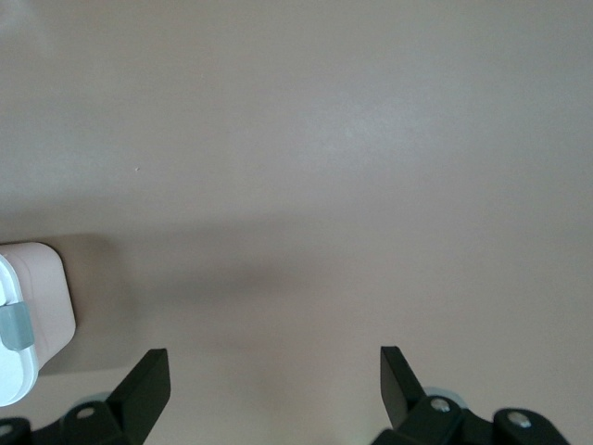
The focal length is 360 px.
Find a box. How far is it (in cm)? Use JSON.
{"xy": [37, 297], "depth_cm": 53.5}
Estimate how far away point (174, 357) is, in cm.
65.8
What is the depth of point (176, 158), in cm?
60.0
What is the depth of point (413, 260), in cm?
61.4
